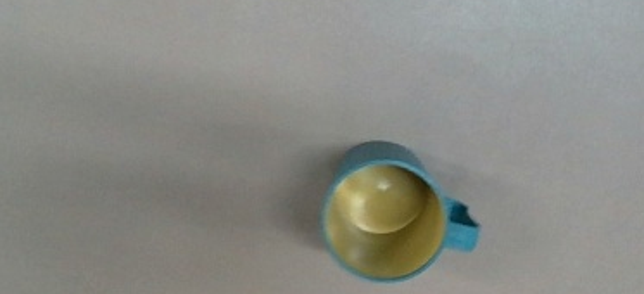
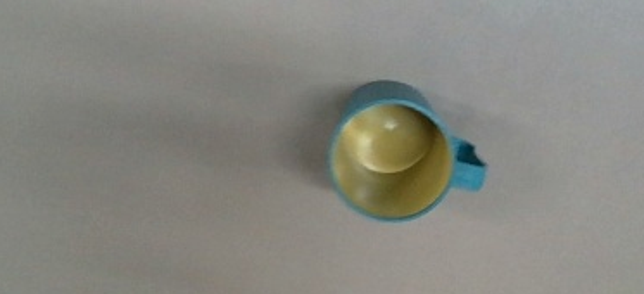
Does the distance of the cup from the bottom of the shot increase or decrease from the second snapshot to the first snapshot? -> Decrease.
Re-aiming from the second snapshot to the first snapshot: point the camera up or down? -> Up.
